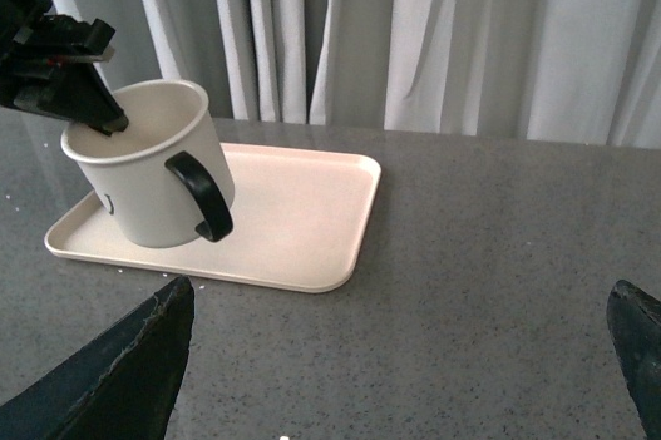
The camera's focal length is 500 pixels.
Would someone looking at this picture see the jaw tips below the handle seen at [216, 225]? yes
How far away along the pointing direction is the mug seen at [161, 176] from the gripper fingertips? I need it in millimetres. 218 millimeters
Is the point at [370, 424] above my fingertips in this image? no
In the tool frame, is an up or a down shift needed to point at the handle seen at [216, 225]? down
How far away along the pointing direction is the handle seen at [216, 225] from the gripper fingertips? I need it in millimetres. 219 millimeters
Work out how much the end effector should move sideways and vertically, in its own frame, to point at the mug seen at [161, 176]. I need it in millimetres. 144 millimeters to the left, then 96 millimeters down
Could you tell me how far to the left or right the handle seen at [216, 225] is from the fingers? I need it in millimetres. 112 millimeters to the left
